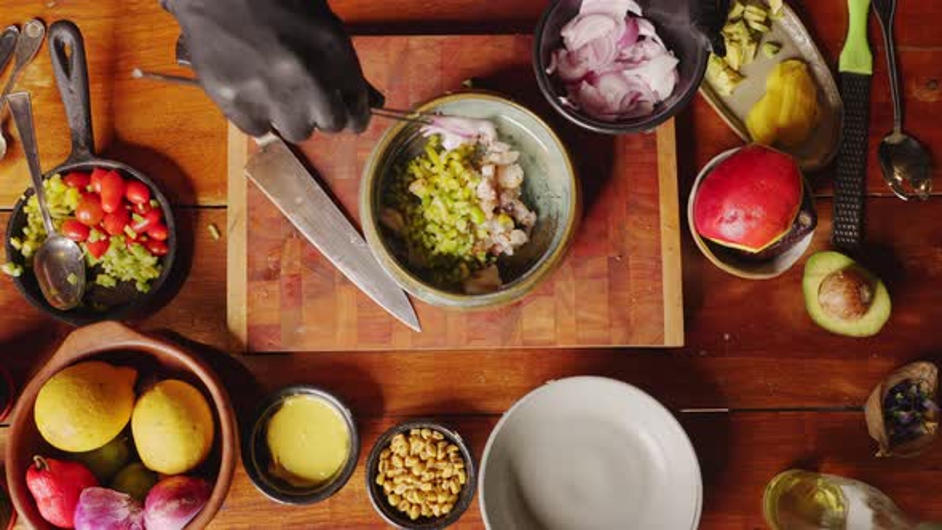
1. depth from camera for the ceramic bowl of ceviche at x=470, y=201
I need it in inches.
37.8in.
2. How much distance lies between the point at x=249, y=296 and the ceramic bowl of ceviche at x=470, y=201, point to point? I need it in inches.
8.1in.
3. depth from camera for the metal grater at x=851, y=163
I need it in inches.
40.0in.
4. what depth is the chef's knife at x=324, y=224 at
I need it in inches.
39.3in.
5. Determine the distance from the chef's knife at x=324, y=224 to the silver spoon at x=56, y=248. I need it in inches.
8.9in.
